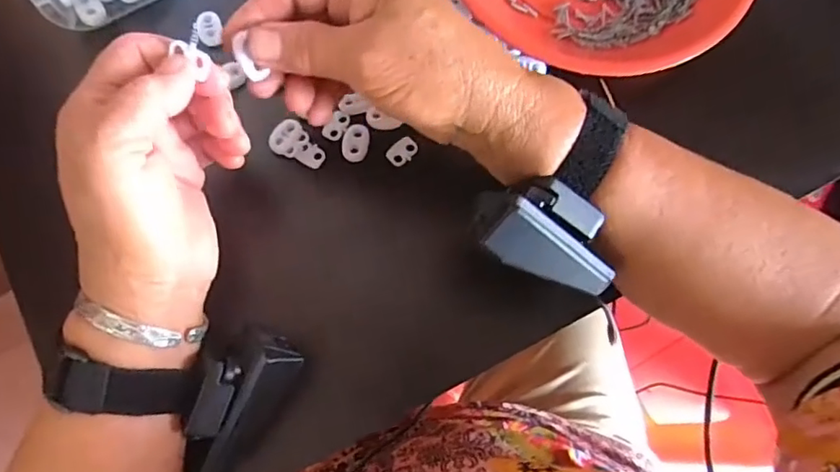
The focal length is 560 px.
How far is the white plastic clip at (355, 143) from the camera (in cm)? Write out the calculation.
Endpoints: (356, 123), (356, 162)
True span ≈ 2.3 cm
Span in the image = 162 - 123 = 39 px
Distance = focal length * true span / span in the image = 560 * 2.3 / 39 = 33.0 cm
